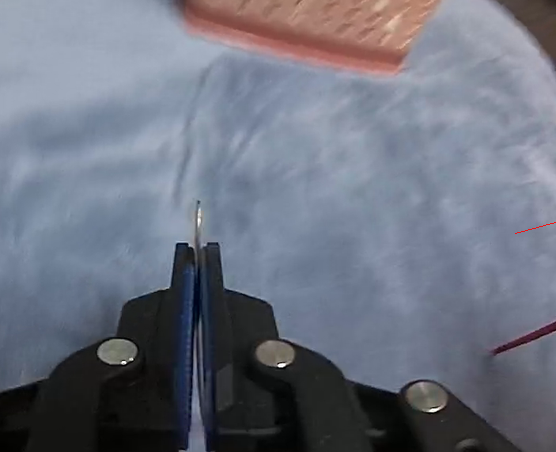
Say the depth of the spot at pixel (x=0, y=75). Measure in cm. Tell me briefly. 23.1 centimeters or so.
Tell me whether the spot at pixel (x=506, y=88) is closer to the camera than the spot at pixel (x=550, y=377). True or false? False
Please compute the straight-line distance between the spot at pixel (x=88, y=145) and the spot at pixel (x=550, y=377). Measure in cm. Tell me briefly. Around 32.5 centimeters, point to point.
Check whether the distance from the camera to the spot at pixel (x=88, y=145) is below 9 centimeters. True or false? False
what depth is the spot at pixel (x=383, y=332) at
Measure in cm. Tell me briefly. That's 25.3 centimeters.
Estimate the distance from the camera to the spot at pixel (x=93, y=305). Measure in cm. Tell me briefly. 19.8 centimeters, roughly.
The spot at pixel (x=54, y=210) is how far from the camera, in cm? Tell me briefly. 21.0 centimeters from the camera.
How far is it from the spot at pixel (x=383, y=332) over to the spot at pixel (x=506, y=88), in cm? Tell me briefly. Roughly 31.7 centimeters.
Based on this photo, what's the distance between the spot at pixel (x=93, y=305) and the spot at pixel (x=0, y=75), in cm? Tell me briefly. I get 14.4 centimeters.
